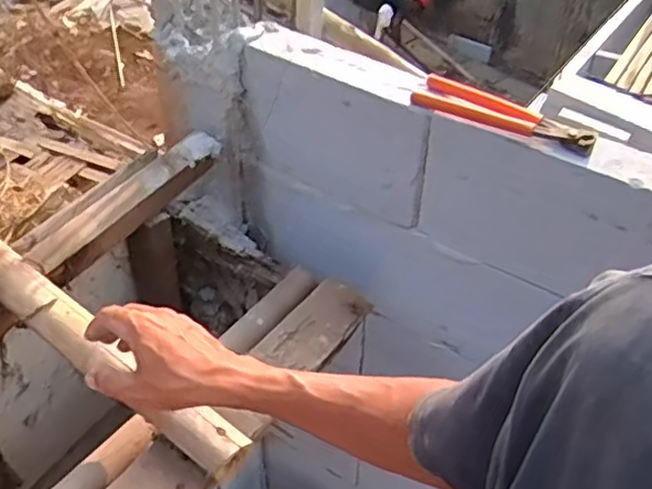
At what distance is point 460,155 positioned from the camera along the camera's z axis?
81.5cm

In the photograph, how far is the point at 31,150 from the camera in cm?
112.2

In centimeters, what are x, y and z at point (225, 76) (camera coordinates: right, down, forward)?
(-14.8, -24.8, 95.6)

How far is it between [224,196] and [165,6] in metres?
0.318

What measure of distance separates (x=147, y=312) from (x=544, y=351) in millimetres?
385

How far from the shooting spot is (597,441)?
0.230 m

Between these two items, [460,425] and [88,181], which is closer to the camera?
[460,425]

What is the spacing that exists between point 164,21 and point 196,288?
467 mm

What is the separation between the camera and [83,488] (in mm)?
708

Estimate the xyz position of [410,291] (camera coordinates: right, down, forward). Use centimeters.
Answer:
(13.3, 7.4, 101.3)

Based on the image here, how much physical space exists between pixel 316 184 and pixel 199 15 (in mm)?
318

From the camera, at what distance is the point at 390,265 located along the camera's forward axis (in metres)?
1.001

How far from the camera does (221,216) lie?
112.6 centimetres

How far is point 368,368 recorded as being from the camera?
1.148 metres

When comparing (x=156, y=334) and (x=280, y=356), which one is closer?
(x=156, y=334)

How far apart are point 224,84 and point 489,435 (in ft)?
2.385

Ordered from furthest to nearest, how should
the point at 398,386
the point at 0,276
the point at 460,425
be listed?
1. the point at 0,276
2. the point at 398,386
3. the point at 460,425

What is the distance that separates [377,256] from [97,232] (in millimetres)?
412

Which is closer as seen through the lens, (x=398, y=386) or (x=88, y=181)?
(x=398, y=386)

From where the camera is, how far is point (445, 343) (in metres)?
1.030

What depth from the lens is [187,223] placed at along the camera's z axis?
3.683ft

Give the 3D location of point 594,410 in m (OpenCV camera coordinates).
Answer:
(0.098, 0.061, 0.232)

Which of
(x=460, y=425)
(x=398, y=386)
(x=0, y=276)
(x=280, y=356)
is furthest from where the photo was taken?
(x=280, y=356)
